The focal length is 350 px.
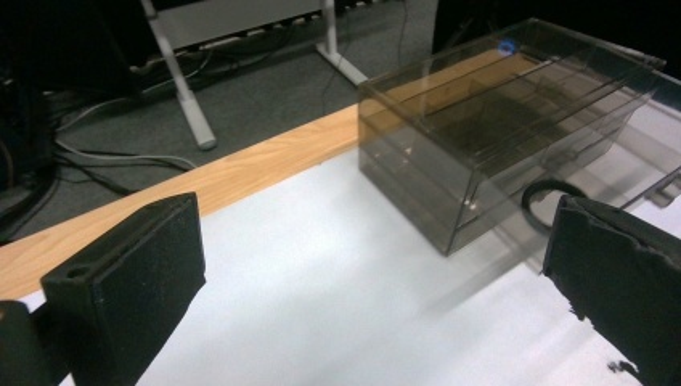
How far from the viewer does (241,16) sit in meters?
1.51

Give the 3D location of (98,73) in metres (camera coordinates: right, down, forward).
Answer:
(-0.961, -0.477, 1.373)

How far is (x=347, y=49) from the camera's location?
1893mm

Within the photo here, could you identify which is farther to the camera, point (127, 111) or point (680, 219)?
point (127, 111)

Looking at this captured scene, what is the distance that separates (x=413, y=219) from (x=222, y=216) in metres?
0.18

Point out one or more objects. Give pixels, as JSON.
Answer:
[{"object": "box", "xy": [497, 121]}]

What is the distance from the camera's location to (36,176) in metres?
1.32

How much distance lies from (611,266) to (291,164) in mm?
365

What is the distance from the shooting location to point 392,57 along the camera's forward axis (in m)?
1.82

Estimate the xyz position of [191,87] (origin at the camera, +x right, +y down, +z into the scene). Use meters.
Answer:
(-0.719, -0.511, 1.679)

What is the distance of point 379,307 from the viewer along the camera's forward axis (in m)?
0.27

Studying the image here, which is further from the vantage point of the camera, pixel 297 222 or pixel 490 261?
pixel 297 222

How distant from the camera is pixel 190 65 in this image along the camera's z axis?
69.94 inches

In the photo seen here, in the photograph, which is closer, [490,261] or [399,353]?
[399,353]

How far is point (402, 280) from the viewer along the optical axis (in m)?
0.29

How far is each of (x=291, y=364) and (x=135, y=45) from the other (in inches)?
70.85

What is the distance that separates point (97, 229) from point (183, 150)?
110.8 cm

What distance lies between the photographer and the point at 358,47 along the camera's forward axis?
1898mm
